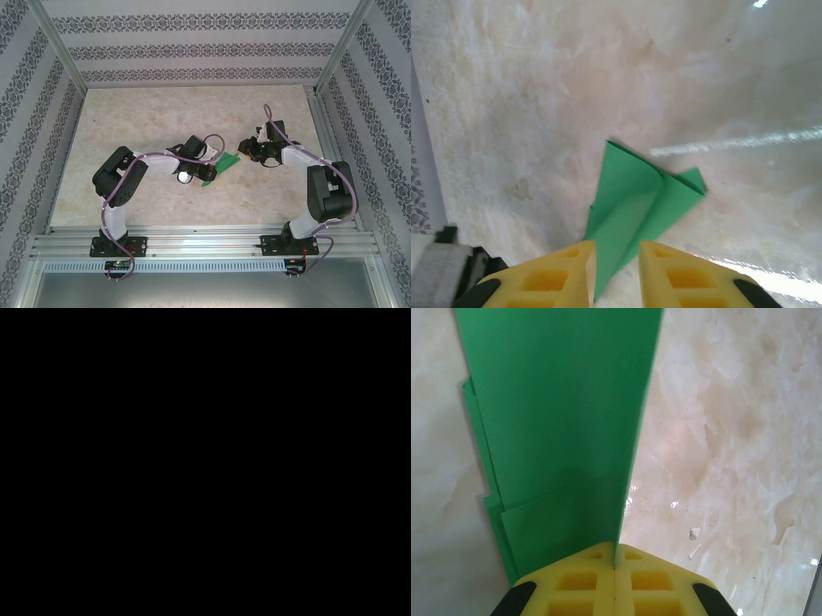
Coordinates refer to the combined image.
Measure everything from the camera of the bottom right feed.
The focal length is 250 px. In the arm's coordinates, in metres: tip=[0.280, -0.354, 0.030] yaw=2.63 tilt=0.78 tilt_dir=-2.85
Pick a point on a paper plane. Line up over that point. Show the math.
Paper plane: pixel (558, 437)
Where the gripper would land: (594, 548)
Gap right in the picture ≈ -0.017 m
Gap up in the picture ≈ 0.045 m
Picture right, in the arm's axes = (cos(yaw), sin(yaw)) = (cos(2.63), sin(2.63)) = (-0.872, 0.490)
Picture up, in the arm's axes = (-sin(yaw), cos(yaw)) = (-0.490, -0.872)
Move = gap right × picture right + gap up × picture up = -0.017 × (-0.872, 0.490) + 0.045 × (-0.490, -0.872) = (-0.007, -0.048) m
New position = tip + move = (0.280, -0.354) + (-0.007, -0.048) = (0.273, -0.402) m
Length of the move = √((-0.007)² + (-0.048)²) = 0.049 m
Lined up before moving (within 0.02 m)? 0.049 ≥ 0.02, so no
